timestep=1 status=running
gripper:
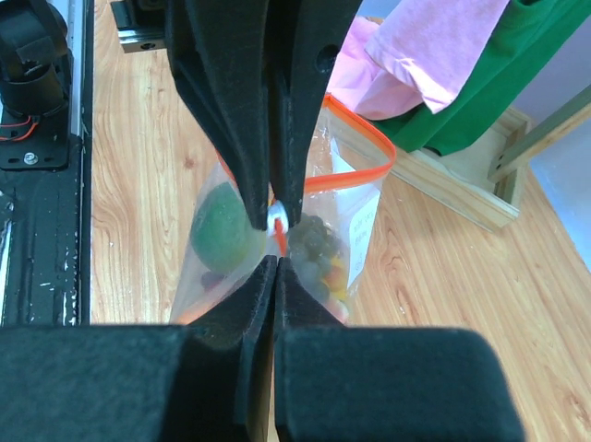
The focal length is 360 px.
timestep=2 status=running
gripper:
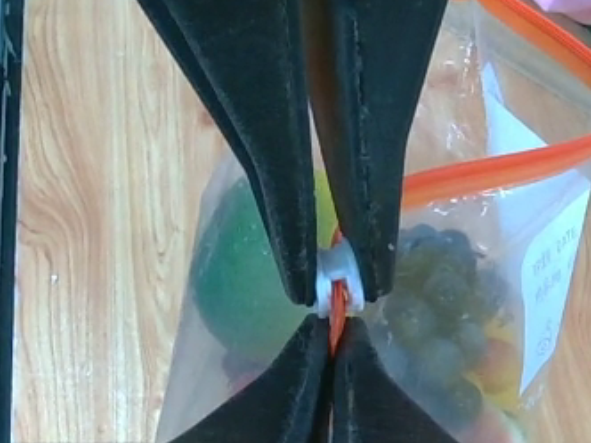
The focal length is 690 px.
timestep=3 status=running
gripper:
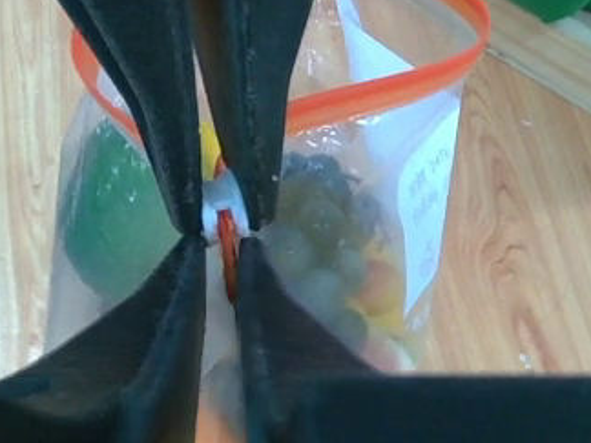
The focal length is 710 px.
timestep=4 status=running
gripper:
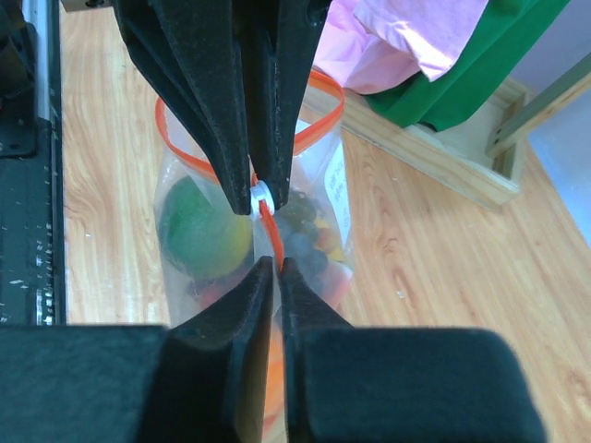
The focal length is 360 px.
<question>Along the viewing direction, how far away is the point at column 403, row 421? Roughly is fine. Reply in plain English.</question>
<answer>Estimated at 3 cm.</answer>
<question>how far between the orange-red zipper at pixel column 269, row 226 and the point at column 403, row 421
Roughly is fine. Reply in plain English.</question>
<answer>12 cm or so.</answer>
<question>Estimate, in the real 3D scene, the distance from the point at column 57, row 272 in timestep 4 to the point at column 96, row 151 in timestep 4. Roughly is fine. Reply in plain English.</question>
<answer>It's about 14 cm.</answer>
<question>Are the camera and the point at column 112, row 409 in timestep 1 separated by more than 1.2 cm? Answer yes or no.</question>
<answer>yes</answer>
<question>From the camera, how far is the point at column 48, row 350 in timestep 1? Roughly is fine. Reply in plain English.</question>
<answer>I'd estimate 3 cm.</answer>
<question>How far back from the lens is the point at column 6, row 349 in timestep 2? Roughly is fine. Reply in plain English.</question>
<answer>Around 38 cm.</answer>
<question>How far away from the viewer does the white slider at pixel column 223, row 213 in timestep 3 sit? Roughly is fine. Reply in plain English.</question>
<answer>About 14 cm.</answer>
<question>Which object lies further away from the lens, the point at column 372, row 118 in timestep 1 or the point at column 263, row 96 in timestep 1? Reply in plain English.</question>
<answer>It would be the point at column 372, row 118 in timestep 1.</answer>
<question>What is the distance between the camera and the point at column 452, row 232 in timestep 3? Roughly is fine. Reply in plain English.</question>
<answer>Its depth is about 45 cm.</answer>
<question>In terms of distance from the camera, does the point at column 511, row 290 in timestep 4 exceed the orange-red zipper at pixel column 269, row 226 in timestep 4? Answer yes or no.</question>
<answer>yes</answer>
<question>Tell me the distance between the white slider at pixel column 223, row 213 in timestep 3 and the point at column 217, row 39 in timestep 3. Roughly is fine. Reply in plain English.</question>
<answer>4 cm or so.</answer>
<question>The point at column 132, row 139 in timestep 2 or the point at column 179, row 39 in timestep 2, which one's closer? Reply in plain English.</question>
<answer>Looks like the point at column 179, row 39 in timestep 2.</answer>
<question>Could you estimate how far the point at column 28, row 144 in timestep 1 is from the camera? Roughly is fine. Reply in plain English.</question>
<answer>It's about 41 cm away.</answer>
